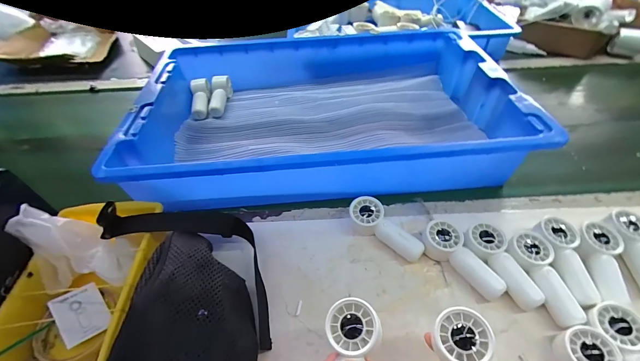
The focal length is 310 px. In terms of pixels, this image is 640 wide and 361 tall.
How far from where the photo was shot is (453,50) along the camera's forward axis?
0.64 meters

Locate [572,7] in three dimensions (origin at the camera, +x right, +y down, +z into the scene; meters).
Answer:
(0.607, -0.416, 0.735)

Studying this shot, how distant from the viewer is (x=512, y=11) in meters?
0.83

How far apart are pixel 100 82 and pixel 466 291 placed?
3.038ft

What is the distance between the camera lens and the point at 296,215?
466 mm

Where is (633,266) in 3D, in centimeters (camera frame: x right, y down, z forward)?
(38.4, 10.5, 37.4)

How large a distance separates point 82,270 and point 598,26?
43.20 inches

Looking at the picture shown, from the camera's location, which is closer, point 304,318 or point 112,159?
point 304,318

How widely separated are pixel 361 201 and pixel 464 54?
404 mm

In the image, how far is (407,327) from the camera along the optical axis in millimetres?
353

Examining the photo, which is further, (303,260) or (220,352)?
(303,260)

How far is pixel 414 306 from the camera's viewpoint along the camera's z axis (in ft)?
1.21

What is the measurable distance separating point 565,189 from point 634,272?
0.16 m

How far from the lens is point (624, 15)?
75.1cm

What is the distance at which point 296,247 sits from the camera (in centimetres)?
42.3

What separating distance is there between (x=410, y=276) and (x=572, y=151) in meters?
0.40

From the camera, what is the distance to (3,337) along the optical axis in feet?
1.04

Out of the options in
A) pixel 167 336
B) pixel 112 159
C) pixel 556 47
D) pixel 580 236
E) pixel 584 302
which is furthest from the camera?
pixel 556 47

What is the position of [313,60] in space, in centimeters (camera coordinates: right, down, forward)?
(-1.5, -26.4, 67.6)

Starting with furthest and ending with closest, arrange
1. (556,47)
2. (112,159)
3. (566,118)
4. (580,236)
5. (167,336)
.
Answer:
(556,47)
(566,118)
(112,159)
(580,236)
(167,336)

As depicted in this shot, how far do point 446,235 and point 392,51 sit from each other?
1.516ft

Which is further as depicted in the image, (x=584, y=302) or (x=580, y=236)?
(x=580, y=236)

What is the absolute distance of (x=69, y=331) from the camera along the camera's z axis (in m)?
0.34
